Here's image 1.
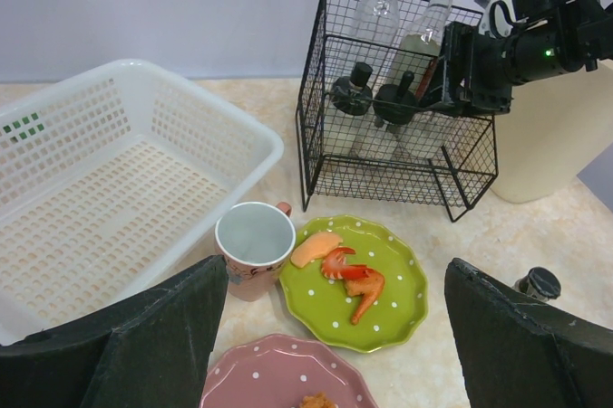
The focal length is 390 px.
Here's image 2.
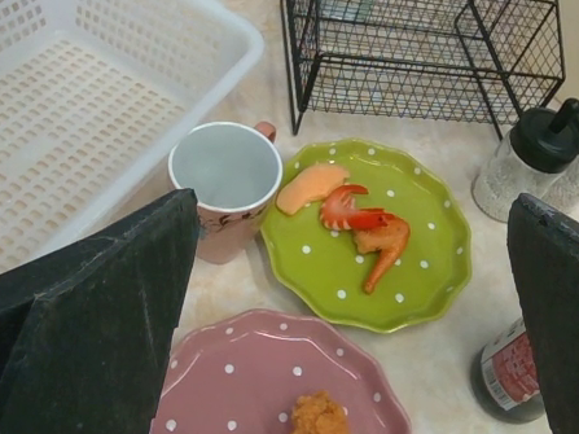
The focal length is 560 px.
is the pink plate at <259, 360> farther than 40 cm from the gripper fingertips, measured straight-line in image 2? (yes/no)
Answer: No
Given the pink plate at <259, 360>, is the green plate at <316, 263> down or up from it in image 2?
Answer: up
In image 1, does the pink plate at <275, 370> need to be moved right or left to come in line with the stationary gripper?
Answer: right
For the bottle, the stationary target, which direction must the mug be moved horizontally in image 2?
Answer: right
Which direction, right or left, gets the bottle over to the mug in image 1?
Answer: left
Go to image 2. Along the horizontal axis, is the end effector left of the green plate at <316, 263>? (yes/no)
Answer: No
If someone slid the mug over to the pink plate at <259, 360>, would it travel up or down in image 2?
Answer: down
